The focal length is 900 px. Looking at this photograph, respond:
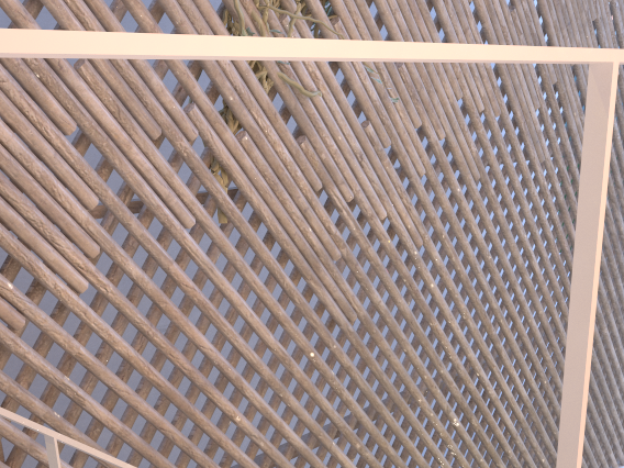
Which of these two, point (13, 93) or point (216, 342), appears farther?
point (216, 342)

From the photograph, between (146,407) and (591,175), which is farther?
(146,407)

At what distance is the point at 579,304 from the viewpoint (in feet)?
2.28

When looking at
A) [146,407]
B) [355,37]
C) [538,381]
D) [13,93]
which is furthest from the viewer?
[538,381]

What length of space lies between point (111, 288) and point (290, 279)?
65 cm

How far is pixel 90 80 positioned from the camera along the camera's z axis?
2033 millimetres

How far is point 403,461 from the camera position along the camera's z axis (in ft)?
10.3

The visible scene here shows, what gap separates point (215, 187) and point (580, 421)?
1.71 meters

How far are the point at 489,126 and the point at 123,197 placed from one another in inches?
66.8

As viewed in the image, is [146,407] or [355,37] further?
[355,37]

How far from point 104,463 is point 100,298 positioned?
378mm

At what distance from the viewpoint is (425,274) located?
317 centimetres

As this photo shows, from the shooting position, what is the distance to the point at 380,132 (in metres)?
2.90

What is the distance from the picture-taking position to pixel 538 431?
4091 millimetres

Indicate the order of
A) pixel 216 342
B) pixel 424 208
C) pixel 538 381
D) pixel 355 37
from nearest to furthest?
1. pixel 216 342
2. pixel 355 37
3. pixel 424 208
4. pixel 538 381

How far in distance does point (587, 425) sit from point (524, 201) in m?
1.45

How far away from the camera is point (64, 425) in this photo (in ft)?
6.38

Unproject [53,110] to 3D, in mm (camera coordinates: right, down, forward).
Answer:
(-518, -233, 1954)

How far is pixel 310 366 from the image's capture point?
2.77m

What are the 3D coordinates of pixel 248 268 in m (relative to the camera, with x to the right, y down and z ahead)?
(-0.16, 0.09, 2.44)

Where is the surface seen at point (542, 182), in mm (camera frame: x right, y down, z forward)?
(901, -174, 3845)

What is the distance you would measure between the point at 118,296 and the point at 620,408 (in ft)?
11.9

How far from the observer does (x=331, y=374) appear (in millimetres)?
2746
